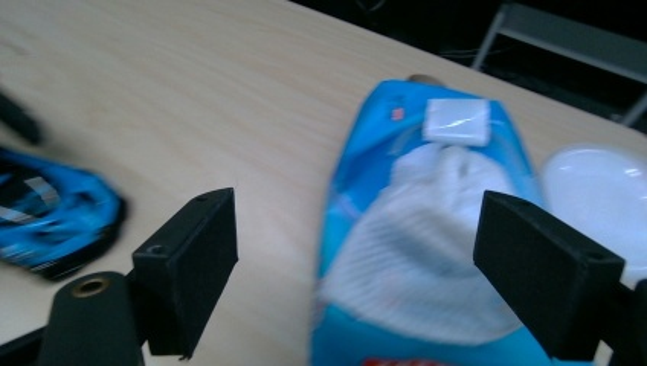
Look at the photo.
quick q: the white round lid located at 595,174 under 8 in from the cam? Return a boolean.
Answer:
false
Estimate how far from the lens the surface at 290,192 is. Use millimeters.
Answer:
Close to 256 mm.
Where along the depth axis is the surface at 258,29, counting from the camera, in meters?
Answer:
I'd estimate 0.443 m.
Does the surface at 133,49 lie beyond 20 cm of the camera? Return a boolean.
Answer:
true
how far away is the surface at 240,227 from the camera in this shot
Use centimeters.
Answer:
It's 23.0 cm away.
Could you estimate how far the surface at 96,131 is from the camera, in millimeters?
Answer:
About 278 mm from the camera.
